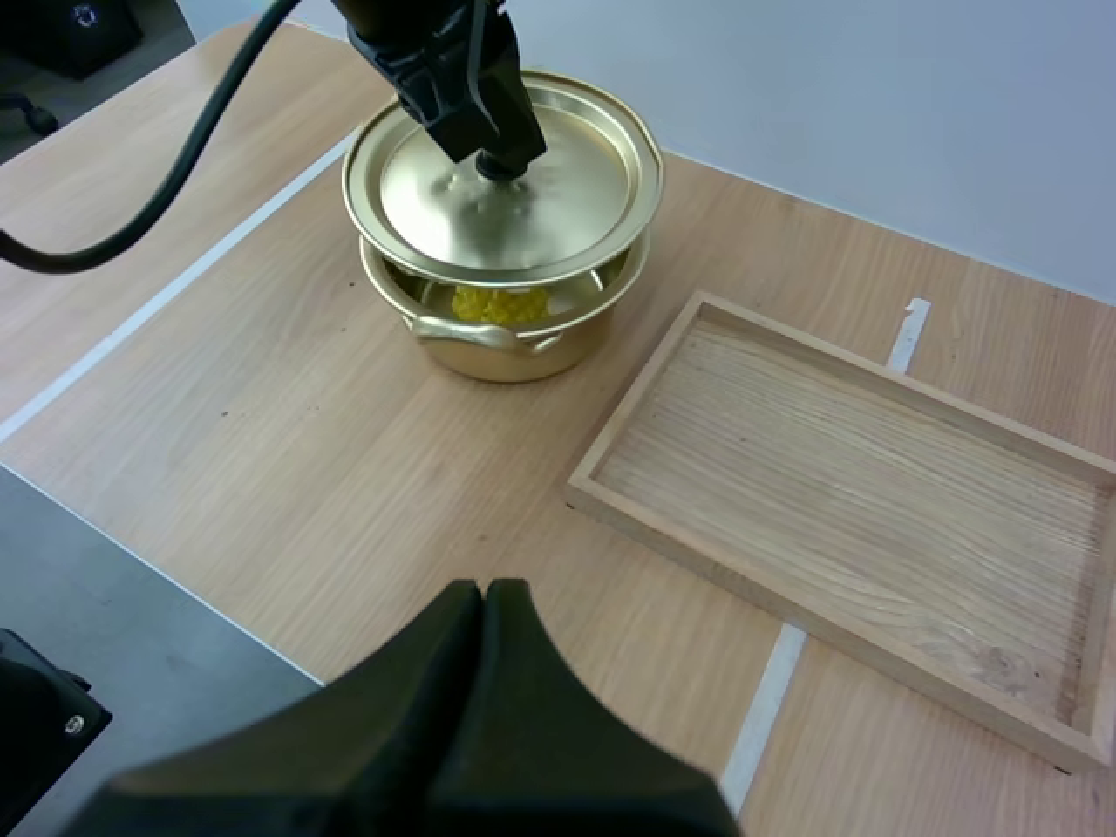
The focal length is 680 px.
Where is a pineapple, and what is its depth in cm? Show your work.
Location: (492, 307)
Edges: (452, 306), (548, 308)
Size in the image = √((548 - 452)² + (308 - 306)²) = 96 px
True size ≈ 5.3 cm
Depth = focal length × true size / size in the image = 680 × 5.3 / 96 = 37.5 cm
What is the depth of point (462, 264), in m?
0.33
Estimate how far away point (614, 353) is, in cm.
42.5
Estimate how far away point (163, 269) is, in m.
0.47
